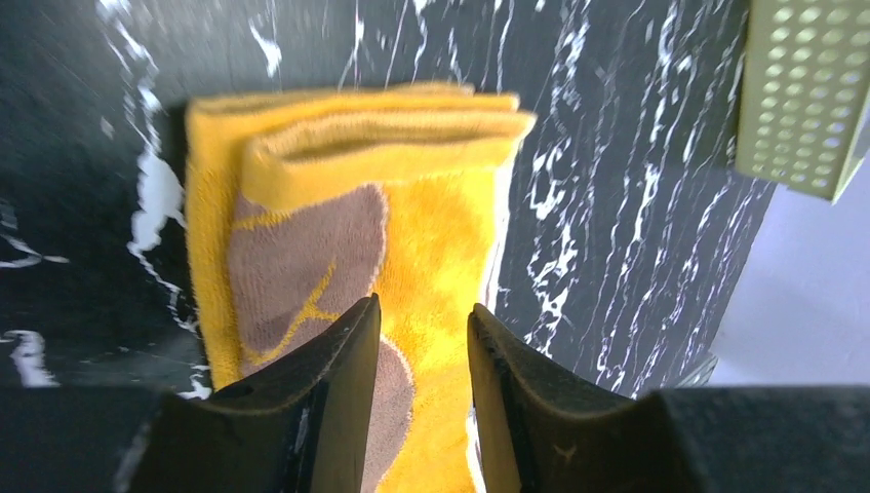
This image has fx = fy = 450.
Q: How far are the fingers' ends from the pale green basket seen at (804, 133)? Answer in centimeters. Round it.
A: 39 centimeters
